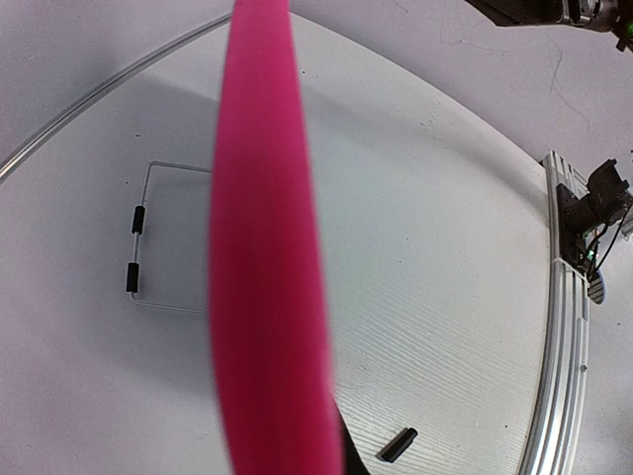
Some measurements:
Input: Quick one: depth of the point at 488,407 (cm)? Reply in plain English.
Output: About 31.0 cm from the camera.
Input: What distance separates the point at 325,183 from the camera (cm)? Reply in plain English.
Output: The point at 325,183 sits about 40.1 cm away.
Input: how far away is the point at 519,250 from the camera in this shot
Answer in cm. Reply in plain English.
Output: Around 44.5 cm.
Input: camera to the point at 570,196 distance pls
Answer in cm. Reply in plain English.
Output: Depth: 54.0 cm.
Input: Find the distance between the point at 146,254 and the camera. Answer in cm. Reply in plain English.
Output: 30.2 cm.
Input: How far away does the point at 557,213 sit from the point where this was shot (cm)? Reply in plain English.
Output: 50.8 cm or so.
